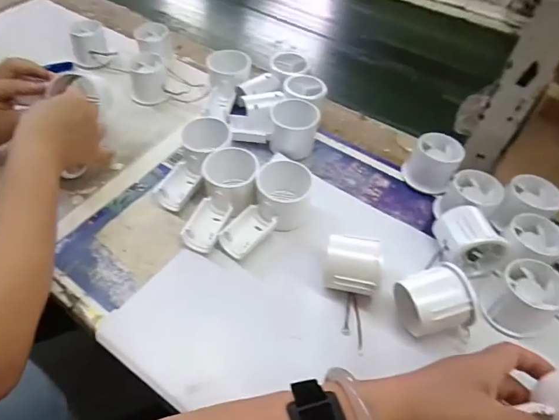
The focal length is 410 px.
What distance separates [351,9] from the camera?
3.121 ft

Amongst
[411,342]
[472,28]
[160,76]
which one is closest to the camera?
[411,342]

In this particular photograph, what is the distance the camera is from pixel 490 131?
18.71 inches

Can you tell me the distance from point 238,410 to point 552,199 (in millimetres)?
387

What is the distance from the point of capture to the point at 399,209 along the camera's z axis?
1.592 feet

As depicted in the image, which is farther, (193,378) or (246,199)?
(246,199)

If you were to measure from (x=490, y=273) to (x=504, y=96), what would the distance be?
0.600 feet

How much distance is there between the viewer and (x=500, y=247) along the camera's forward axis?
407mm

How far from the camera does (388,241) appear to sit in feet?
1.434

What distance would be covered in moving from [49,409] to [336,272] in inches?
17.28

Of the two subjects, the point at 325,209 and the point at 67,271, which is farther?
the point at 325,209

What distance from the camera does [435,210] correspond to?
482 millimetres

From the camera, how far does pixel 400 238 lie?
438mm

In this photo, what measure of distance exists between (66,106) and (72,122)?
1.6 centimetres

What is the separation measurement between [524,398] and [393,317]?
0.113 m

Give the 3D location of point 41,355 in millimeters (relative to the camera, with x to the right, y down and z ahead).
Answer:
(-325, 199, 543)

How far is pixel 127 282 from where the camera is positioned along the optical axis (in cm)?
39.5

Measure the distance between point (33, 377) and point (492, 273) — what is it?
1.874ft

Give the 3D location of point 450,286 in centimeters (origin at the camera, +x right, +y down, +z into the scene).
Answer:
(14.6, 6.6, 36.3)

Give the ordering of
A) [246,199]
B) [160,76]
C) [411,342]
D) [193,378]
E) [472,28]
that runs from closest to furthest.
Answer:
[193,378] < [411,342] < [246,199] < [160,76] < [472,28]

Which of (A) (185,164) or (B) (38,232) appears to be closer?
(B) (38,232)

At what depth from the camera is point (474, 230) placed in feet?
1.324

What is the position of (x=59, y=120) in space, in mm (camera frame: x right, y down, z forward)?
(-210, -85, 382)
